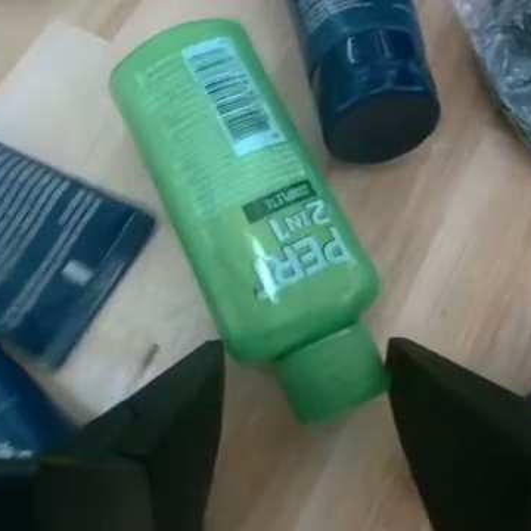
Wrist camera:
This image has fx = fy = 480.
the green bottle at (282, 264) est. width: 0.034 meters
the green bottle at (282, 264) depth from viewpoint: 0.097 meters
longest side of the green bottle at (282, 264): 0.093 meters
